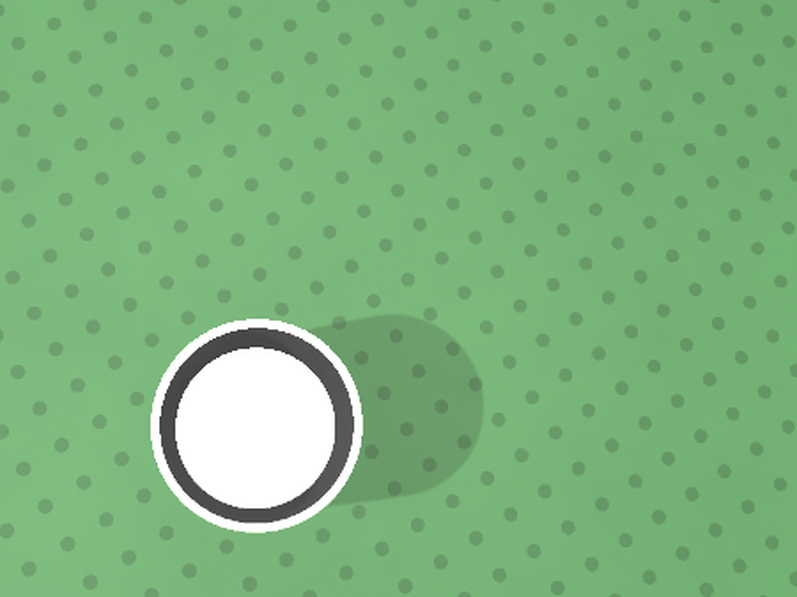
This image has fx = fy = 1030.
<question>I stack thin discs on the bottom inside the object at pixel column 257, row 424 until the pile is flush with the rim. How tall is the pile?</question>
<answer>Roughly 3.8 centimetres.</answer>
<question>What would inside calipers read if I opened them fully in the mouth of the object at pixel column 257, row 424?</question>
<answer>Roughly 4.6 centimetres.</answer>
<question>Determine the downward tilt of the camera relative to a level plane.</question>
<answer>Roughly 78 degrees.</answer>
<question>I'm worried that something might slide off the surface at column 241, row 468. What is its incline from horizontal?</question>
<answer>Roughly 0 degrees.</answer>
